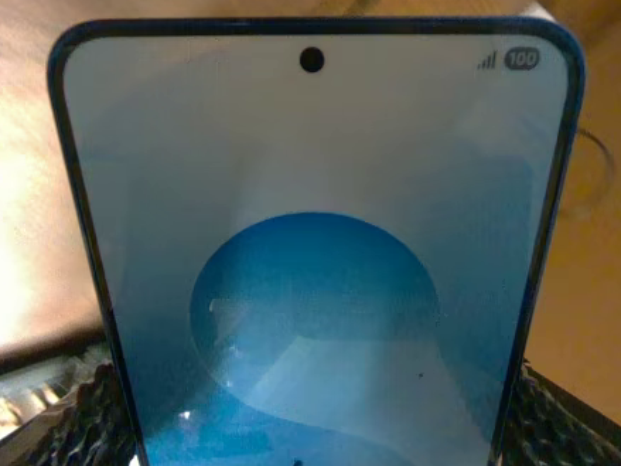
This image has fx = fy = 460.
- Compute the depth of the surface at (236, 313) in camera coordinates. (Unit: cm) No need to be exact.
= 8
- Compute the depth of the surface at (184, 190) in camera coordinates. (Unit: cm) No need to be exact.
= 7
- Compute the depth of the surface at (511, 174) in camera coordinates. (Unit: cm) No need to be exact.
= 7
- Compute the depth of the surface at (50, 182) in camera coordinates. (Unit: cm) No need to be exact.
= 27
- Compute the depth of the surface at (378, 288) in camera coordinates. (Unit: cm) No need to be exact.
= 8
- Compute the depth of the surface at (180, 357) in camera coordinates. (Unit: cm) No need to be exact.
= 8
